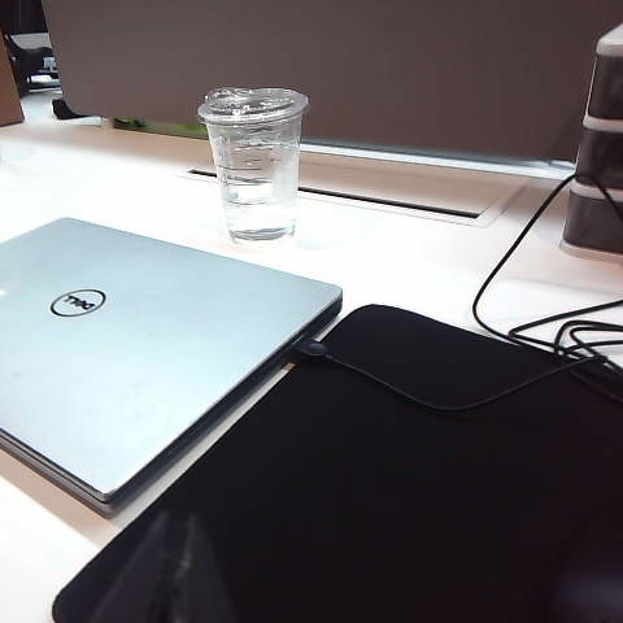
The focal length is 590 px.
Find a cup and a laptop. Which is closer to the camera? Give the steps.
Cup: pixel (255, 161), depth ≈ 49.8 cm
Laptop: pixel (87, 338), depth ≈ 39.3 cm
Depths: 39.3 < 49.8
Closer to the camera: laptop
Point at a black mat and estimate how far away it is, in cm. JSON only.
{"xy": [397, 482], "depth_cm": 28.0}
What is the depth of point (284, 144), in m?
0.499
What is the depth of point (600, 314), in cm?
39.5
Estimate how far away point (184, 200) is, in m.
0.668
